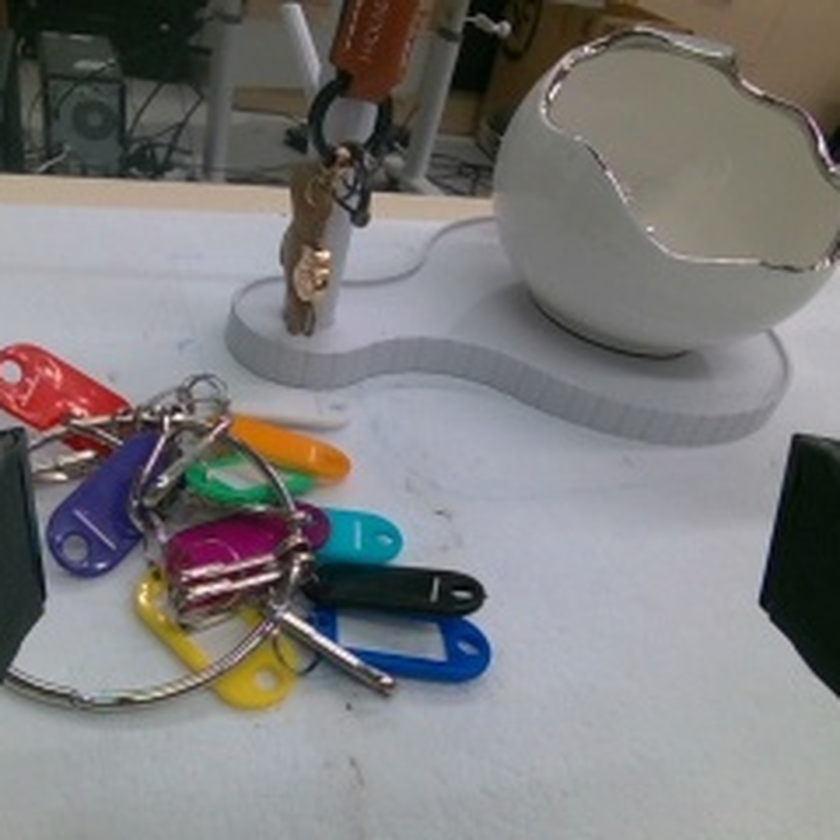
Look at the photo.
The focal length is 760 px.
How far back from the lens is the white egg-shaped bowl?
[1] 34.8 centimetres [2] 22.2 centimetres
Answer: 1
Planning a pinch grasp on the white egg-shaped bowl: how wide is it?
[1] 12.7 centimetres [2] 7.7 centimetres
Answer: 1
